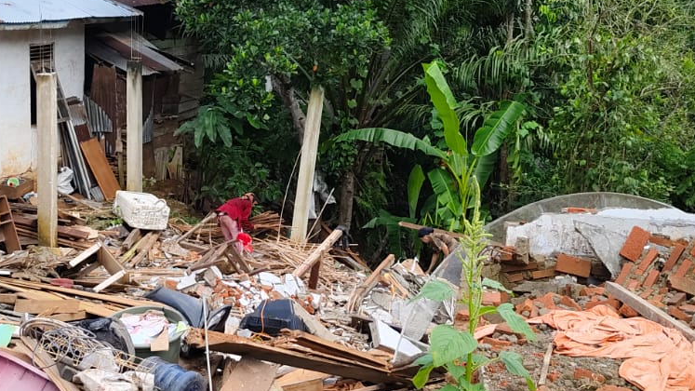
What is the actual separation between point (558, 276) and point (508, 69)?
4.82 m

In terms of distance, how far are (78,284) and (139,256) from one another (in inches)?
53.1

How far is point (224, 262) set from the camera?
994 cm

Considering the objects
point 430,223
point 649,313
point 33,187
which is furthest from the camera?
point 430,223

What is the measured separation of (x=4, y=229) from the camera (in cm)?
898

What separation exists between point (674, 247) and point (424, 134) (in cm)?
643

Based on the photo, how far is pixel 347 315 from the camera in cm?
890

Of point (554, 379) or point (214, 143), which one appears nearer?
point (554, 379)

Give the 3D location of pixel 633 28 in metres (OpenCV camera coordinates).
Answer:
(4.04, -2.38, 13.01)

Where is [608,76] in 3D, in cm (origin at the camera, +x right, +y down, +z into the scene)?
(364, -168, 1287)

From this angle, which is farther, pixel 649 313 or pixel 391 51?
pixel 391 51

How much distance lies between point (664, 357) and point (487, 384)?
4.04ft

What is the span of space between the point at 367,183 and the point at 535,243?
5862 mm

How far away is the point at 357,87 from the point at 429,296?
10039 mm

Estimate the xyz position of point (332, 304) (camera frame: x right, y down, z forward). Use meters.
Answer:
(-0.16, 1.11, 9.46)

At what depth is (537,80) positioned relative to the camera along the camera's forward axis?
1349 centimetres

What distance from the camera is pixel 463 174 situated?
4388 millimetres

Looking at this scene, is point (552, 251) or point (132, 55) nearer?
point (552, 251)

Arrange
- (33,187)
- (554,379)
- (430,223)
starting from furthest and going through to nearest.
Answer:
1. (430,223)
2. (33,187)
3. (554,379)

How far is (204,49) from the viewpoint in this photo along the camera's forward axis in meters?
15.3

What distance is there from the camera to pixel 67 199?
1165 centimetres

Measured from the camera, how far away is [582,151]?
13308 mm

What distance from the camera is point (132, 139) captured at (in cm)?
1235
